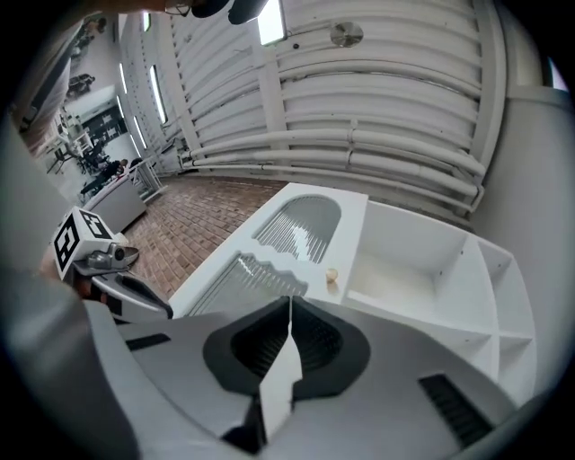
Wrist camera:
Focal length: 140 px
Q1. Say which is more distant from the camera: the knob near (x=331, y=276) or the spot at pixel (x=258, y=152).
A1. spot at pixel (x=258, y=152)

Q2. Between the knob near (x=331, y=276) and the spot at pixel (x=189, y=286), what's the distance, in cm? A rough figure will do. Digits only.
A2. 29

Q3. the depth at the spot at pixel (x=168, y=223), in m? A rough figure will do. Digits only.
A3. 1.08

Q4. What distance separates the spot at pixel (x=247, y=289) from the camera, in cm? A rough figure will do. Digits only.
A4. 24

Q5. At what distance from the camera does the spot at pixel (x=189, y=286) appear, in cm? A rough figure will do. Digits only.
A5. 24

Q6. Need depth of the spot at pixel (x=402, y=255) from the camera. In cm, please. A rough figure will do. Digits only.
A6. 43

